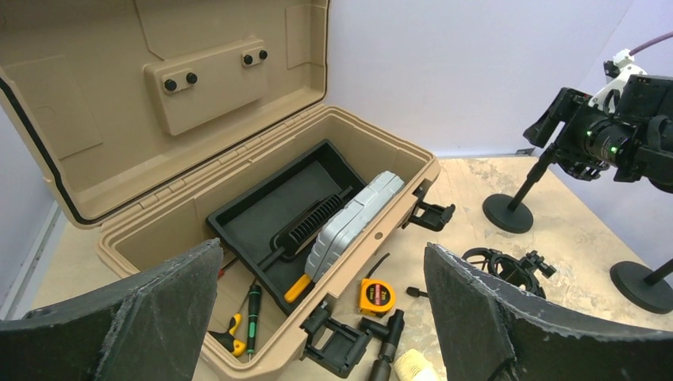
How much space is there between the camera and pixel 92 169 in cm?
37.2

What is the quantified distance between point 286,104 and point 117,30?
285mm

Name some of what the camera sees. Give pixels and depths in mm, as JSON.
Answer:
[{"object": "yellow tape measure", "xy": [375, 294], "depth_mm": 539}]

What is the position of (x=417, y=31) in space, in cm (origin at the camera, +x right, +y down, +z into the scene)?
(14.7, -31.4, 65.7)

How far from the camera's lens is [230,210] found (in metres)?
0.490

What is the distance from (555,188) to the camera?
0.870 meters

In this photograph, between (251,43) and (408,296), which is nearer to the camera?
(251,43)

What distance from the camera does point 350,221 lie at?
0.462 m

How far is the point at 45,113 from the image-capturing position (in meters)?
0.312

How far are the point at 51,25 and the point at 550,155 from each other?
71.1 cm

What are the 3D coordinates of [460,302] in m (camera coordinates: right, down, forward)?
(0.036, 0.033, 0.104)

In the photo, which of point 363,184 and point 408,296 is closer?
point 408,296

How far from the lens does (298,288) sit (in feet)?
1.656

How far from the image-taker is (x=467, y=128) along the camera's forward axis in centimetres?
87.5

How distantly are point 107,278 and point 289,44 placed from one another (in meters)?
0.460

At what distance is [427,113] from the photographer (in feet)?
2.650

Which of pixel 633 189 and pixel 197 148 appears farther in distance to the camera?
pixel 633 189

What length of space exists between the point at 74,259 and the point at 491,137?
0.953 metres
